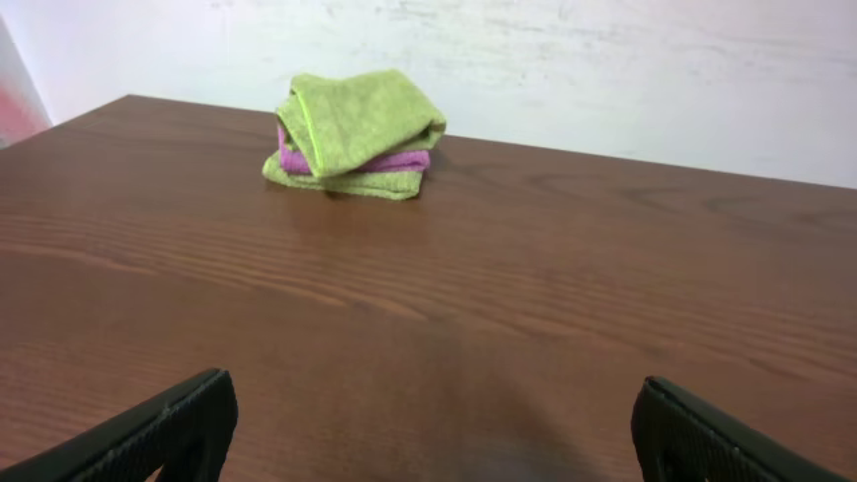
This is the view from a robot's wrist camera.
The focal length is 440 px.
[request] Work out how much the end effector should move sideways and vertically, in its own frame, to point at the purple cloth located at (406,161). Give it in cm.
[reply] left 2.7 centimetres, then down 5.5 centimetres
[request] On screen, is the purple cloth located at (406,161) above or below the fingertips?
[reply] above
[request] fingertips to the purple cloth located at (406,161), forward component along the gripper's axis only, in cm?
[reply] about 38.1 centimetres
